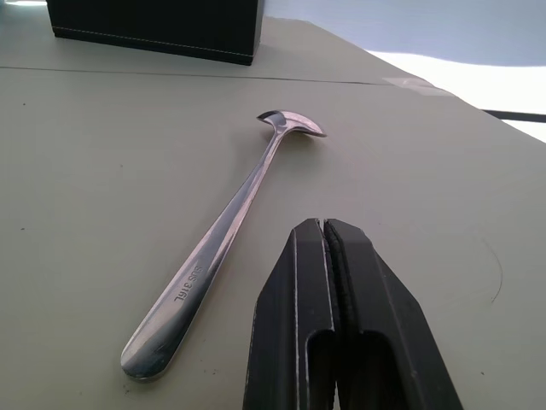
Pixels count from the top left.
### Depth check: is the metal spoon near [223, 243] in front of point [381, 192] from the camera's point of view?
yes

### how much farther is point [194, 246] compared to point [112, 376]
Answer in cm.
3.7 centimetres

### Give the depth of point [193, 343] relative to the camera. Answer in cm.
9.1 centimetres

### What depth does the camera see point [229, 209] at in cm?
13.6 centimetres

